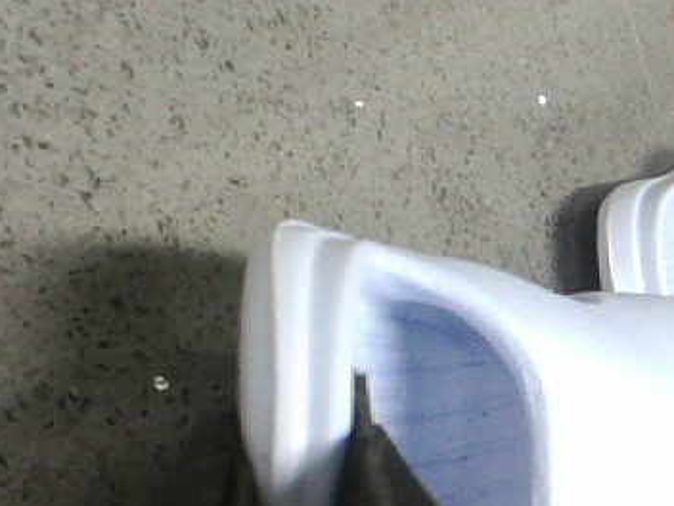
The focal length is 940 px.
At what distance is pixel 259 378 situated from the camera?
0.121 metres

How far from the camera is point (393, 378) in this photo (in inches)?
6.39

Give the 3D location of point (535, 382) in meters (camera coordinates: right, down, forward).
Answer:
(0.033, 0.021, 0.156)

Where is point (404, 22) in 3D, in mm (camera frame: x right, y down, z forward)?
(21, -72, 296)

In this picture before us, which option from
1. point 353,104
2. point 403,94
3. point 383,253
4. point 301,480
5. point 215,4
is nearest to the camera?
point 301,480

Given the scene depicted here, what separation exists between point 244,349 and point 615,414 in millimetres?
73

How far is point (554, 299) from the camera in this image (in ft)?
0.563

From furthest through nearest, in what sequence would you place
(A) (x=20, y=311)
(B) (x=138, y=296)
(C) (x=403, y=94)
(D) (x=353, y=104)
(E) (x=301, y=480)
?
(C) (x=403, y=94) > (D) (x=353, y=104) > (B) (x=138, y=296) > (A) (x=20, y=311) > (E) (x=301, y=480)

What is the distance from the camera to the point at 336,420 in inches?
4.66

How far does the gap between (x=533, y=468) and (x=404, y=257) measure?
41 millimetres

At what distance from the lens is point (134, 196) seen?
196 millimetres

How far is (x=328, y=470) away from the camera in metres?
0.115

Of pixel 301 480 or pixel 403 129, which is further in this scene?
pixel 403 129

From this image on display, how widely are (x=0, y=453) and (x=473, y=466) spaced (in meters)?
0.081

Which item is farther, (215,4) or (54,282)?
(215,4)

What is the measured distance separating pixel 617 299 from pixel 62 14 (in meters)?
0.137

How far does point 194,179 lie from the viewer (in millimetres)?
210

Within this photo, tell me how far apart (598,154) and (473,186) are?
0.316 ft

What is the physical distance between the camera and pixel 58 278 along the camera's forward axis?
17.7 cm

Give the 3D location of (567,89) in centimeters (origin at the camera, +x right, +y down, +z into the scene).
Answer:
(8.9, -6.3, 36.8)

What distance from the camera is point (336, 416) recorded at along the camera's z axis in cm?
11.9

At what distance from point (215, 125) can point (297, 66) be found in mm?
40

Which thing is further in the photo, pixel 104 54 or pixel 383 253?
pixel 104 54
